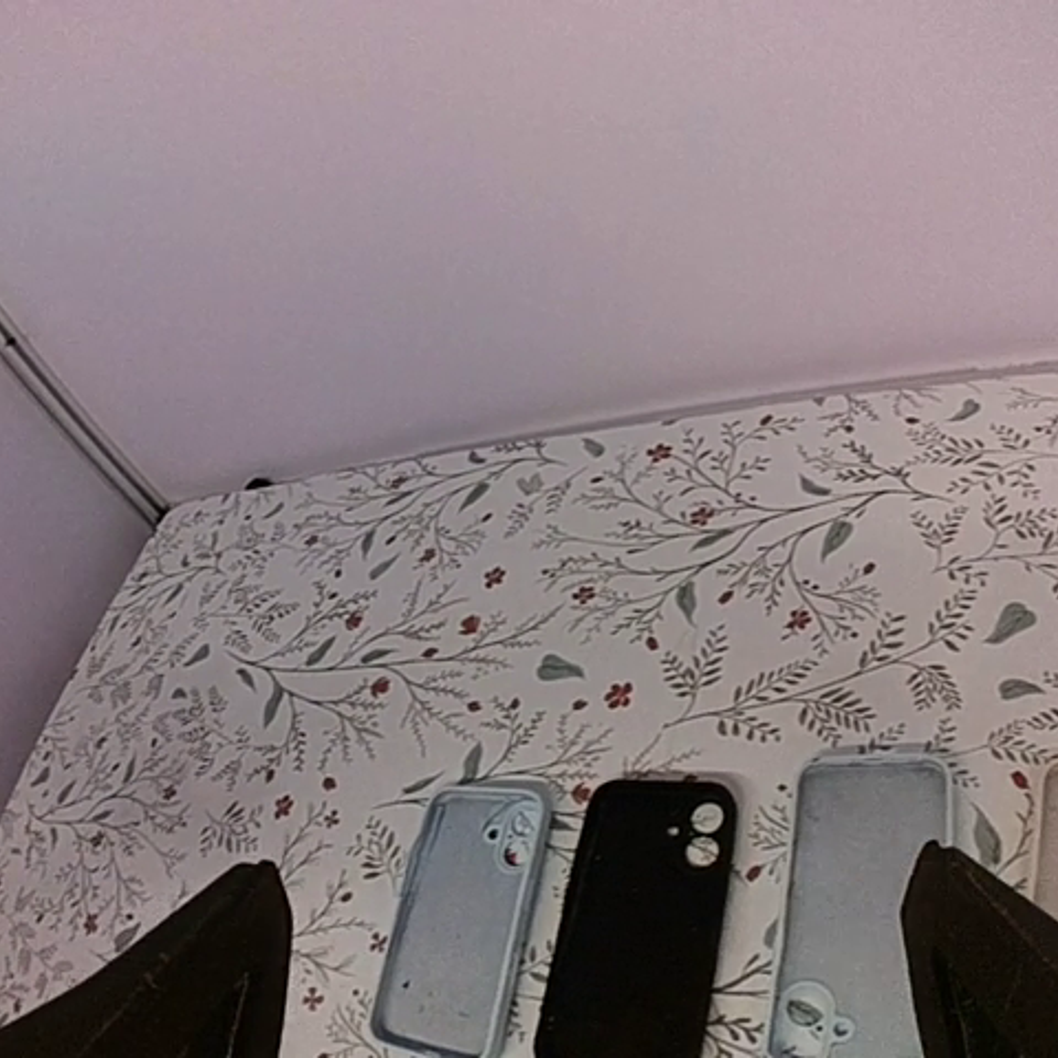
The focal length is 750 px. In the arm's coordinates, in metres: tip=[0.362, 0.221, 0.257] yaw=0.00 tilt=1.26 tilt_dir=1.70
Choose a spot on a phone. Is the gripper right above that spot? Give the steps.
Phone: pixel (649, 887)
Going straight down, the gripper lands at: (811, 1040)
Error right in the picture ≈ -0.066 m
Error up in the picture ≈ 0.084 m
Picture right, in the arm's axes = (cos(yaw), sin(yaw)) = (cos(0.00), sin(0.00)) = (1.000, 0.000)
Picture up, in the arm's axes = (-sin(yaw), cos(yaw)) = (0.000, 1.000)
Move = error right × picture right + error up × picture up = -0.066 × (1.000, 0.000) + 0.084 × (0.000, 1.000) = (-0.066, 0.084) m
Target = tip + move = (0.362, 0.221) + (-0.066, 0.084) = (0.296, 0.305) m
Length of the move = √((-0.066)² + 0.084²) = 0.107 m
Lined up (within 0.02 m)? 0.107 ≥ 0.02, so no
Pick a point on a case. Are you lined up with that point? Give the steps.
Case: pixel (869, 814)
Going straight down, the gripper lands at: (811, 1040)
Error right in the picture ≈ 0.041 m
Error up in the picture ≈ 0.098 m
Picture right, in the arm's axes = (cos(yaw), sin(yaw)) = (cos(0.00), sin(0.00)) = (1.000, 0.000)
Picture up, in the arm's axes = (-sin(yaw), cos(yaw)) = (0.000, 1.000)
Move = error right × picture right + error up × picture up = 0.041 × (1.000, 0.000) + 0.098 × (0.000, 1.000) = (0.041, 0.098) m
Target = tip + move = (0.362, 0.221) + (0.041, 0.098) = (0.403, 0.319) m
Length of the move = √(0.041² + 0.098²) = 0.106 m
Lined up (within 0.02 m)? 0.106 ≥ 0.02, so no
